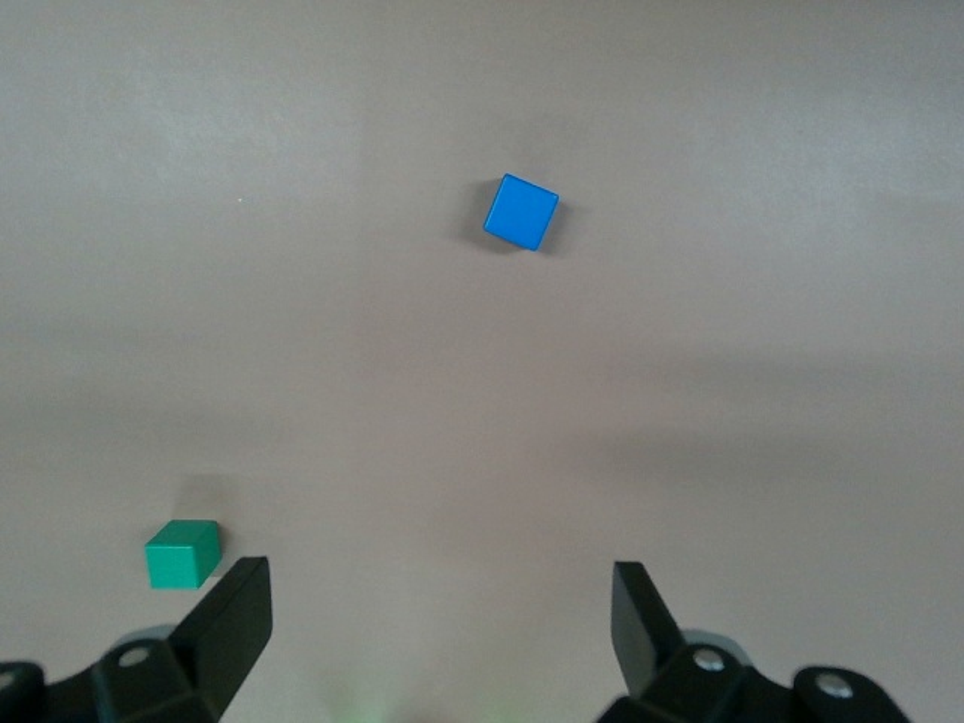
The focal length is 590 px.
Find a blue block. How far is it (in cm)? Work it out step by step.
Pixel: (520, 214)
Edges: (509, 240), (532, 184)
Size in pixels = √((532 − 509)² + (240 − 184)²) = 61 px
Actual size ≈ 4.9 cm
Depth = focal length × actual size / size in pixels = 590 × 4.9 / 61 = 47.4 cm
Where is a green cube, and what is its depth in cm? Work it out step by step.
Pixel: (183, 553)
Edges: (183, 520), (183, 588)
Size in pixels = 588 − 520 = 68 px
Actual size ≈ 6.7 cm
Depth = focal length × actual size / size in pixels = 590 × 6.7 / 68 = 58.1 cm
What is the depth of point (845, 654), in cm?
65.1
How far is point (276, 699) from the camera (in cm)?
66.6
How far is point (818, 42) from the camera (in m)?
0.498
